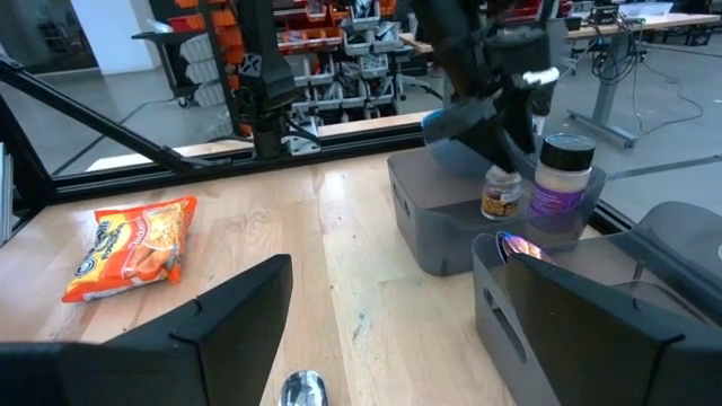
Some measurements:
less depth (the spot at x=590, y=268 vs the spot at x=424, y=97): the spot at x=590, y=268
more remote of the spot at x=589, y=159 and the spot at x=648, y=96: the spot at x=648, y=96
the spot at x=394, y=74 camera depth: 2.23 metres
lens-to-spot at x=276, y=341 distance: 0.09 metres
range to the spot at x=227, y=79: 2.44 metres
